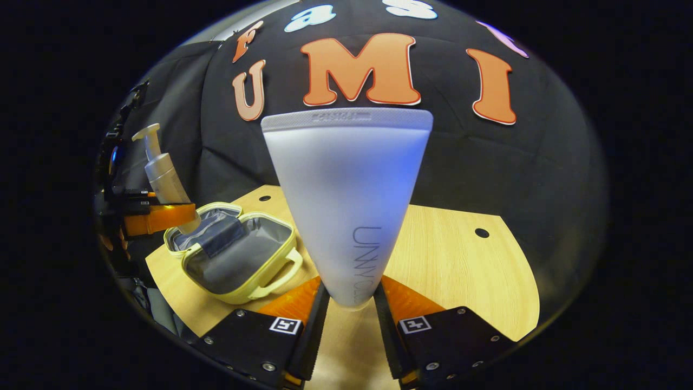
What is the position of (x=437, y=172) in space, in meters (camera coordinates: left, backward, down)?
(-0.268, -0.474, -0.097)

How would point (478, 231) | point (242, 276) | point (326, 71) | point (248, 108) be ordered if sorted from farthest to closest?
point (248, 108)
point (478, 231)
point (326, 71)
point (242, 276)

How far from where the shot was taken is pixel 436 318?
2.38 inches

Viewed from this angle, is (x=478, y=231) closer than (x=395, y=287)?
No

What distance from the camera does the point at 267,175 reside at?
71.0 centimetres

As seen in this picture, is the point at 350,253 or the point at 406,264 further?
the point at 406,264

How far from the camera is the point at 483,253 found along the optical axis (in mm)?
339

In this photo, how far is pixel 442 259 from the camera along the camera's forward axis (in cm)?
35.2

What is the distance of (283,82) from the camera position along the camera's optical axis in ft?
1.411

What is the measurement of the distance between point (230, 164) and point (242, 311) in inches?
34.20

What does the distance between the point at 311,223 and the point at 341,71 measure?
0.523 meters

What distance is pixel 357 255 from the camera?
0.073 metres

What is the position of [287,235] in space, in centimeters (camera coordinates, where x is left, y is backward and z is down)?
(15.8, -41.7, 10.0)

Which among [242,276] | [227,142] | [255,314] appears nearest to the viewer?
[255,314]

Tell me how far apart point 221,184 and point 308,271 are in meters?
0.684

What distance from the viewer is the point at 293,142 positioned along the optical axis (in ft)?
0.156

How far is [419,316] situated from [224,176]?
0.893 meters

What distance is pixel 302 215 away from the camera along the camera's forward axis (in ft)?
0.215

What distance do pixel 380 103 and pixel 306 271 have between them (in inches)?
20.02

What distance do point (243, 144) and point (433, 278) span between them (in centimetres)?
87.4

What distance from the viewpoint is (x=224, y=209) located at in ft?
1.626

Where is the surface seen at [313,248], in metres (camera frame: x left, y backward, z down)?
(0.017, -0.078, 0.025)

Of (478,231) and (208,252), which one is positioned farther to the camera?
(478,231)
